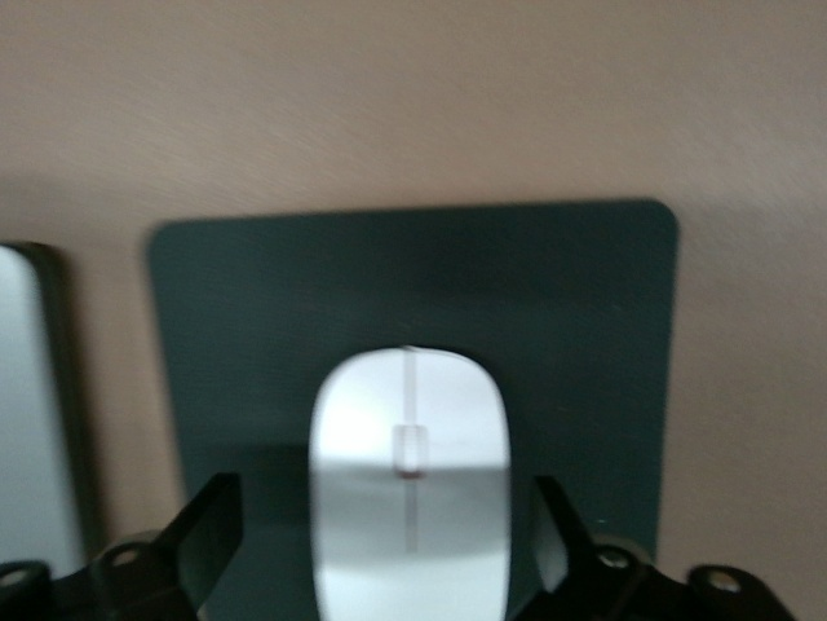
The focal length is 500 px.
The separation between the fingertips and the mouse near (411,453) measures 1.0 in.
